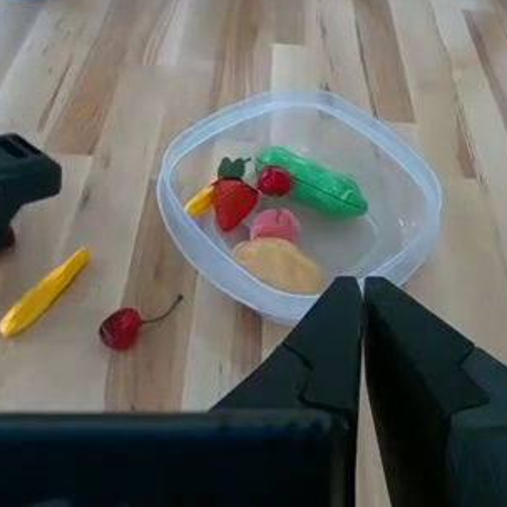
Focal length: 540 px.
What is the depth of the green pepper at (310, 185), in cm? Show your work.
Actual size ≈ 3.0 cm
Endpoints: (303, 203), (319, 165)
Apparent size = √((319 - 303)² + (203 - 165)²) = 41 px
Depth = focal length × actual size / apparent size = 540 × 3.0 / 41 = 39.5 cm
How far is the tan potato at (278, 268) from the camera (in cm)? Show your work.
Actual size ≈ 2.8 cm
Endpoints: (269, 283), (294, 246)
Apparent size = √((294 - 269)² + (283 - 246)²) = 45 px
Depth = focal length × actual size / apparent size = 540 × 2.8 / 45 = 33.6 cm
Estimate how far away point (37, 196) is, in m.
0.26
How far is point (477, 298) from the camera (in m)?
0.38
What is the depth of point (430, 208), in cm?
40.1
